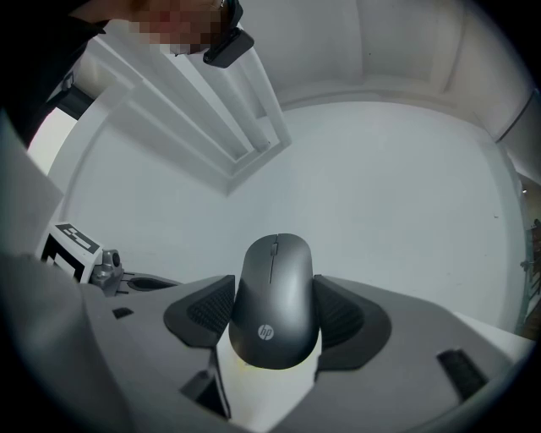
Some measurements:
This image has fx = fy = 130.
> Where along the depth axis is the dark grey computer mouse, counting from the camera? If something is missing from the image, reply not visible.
7.1 centimetres.
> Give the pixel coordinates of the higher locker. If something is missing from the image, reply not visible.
not visible
